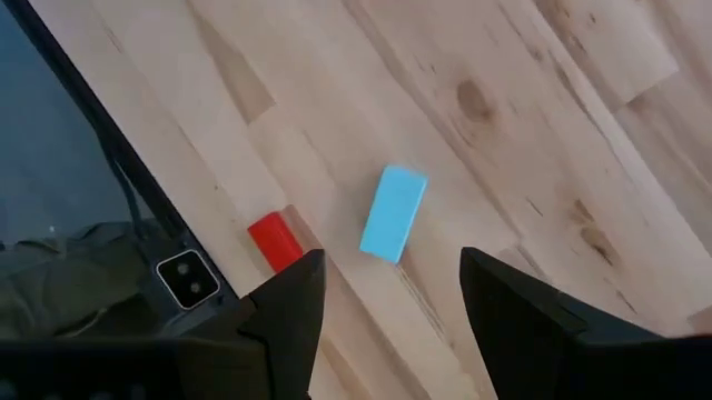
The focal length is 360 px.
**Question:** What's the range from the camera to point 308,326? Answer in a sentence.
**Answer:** The depth of point 308,326 is 0.085 m.

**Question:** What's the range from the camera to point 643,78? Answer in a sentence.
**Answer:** The depth of point 643,78 is 0.226 m.

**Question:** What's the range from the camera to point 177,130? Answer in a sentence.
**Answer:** The depth of point 177,130 is 0.308 m.

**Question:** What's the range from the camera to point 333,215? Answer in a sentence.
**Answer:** The depth of point 333,215 is 0.288 m.

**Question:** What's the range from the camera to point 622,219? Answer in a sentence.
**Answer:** The depth of point 622,219 is 0.242 m.

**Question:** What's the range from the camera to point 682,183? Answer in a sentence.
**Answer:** The depth of point 682,183 is 0.230 m.

